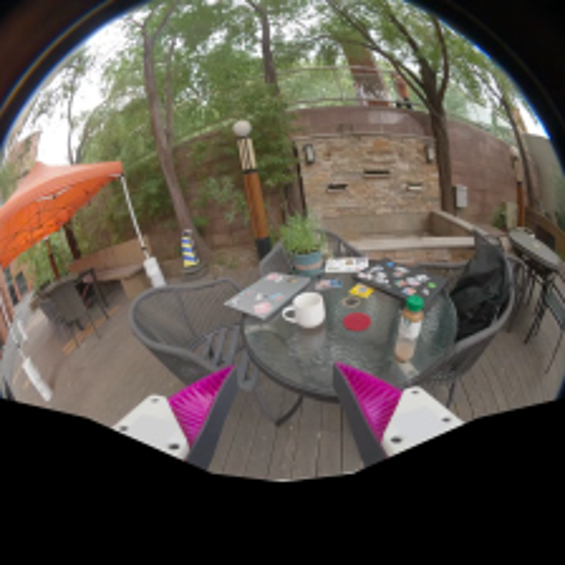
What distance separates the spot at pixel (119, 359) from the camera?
160.0 centimeters.
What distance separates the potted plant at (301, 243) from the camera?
93.9 centimeters.
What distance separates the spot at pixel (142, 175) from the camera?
291.7 centimeters.
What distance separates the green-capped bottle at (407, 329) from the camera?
44.0 centimeters.
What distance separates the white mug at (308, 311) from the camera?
63.4 centimeters.
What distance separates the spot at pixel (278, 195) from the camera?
340.6 centimeters.
